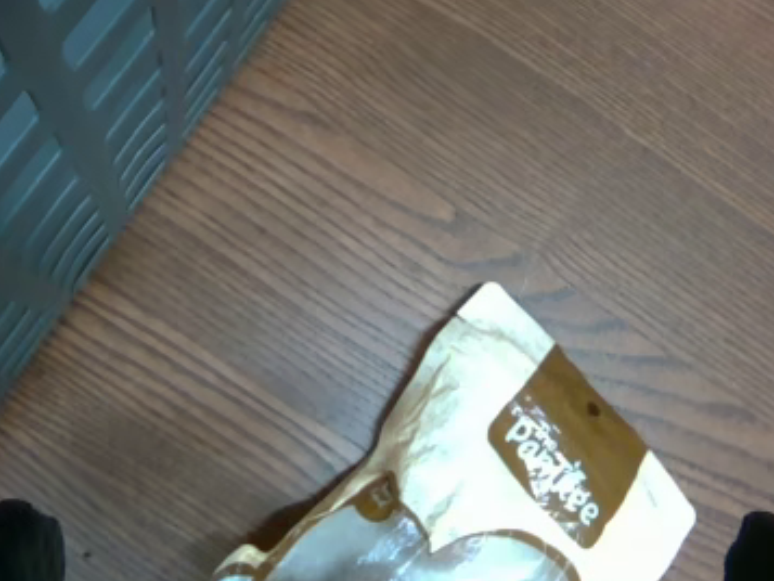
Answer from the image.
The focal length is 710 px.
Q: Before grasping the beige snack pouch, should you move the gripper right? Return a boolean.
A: True
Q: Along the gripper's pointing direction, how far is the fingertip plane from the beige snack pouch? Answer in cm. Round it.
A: 15 cm.
